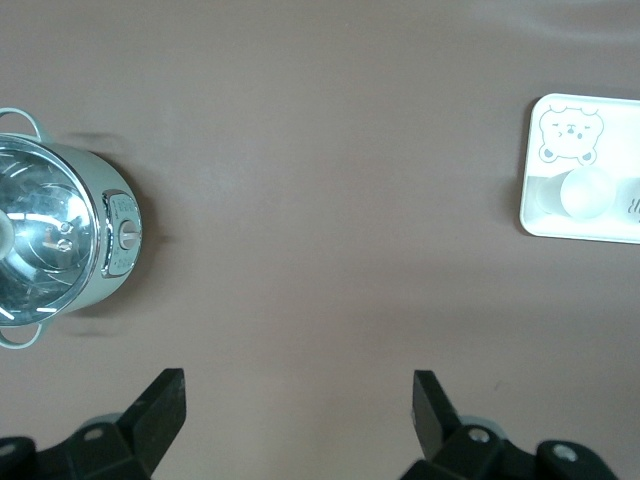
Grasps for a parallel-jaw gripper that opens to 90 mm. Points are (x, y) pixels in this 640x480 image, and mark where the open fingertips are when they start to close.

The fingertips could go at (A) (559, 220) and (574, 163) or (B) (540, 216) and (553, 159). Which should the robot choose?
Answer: A

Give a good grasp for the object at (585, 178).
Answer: [[575, 163], [577, 224]]

